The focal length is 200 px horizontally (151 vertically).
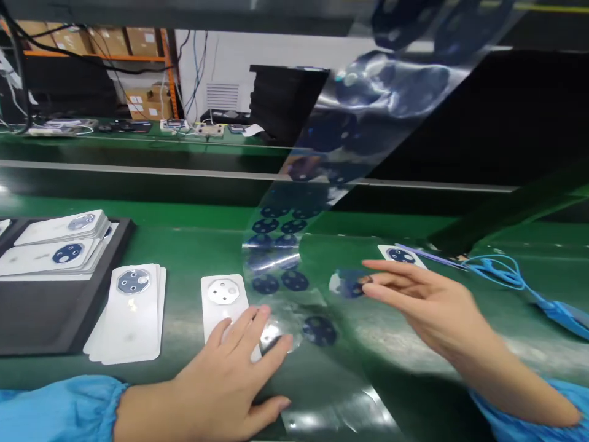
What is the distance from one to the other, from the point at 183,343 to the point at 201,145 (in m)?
0.92

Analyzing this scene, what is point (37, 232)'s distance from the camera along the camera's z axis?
232 millimetres

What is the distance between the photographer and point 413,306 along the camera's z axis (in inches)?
10.15

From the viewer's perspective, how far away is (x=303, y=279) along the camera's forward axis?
1.288 feet

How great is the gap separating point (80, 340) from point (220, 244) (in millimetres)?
288

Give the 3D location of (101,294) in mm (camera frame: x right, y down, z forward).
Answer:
(-291, 155, 221)

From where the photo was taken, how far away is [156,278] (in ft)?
0.90

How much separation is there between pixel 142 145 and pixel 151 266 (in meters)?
0.74

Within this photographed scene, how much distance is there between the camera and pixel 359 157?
279 mm

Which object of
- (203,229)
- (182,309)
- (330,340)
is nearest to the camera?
(182,309)

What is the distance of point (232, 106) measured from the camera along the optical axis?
2.09m

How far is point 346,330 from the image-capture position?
0.35 m

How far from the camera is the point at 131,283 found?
25.2 cm

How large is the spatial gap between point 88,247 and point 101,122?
3.293 feet

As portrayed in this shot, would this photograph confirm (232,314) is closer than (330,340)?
Yes

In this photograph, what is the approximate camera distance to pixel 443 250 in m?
0.58

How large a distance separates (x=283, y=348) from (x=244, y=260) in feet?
0.58

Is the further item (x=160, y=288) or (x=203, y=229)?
(x=203, y=229)

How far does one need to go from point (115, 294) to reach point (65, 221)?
0.23m

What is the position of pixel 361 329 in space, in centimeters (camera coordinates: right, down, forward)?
(9.7, 22.5, 35.9)

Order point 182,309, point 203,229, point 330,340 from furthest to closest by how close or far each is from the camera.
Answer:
1. point 203,229
2. point 330,340
3. point 182,309

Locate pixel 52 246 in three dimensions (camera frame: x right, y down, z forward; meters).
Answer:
(-0.427, 0.062, 0.227)
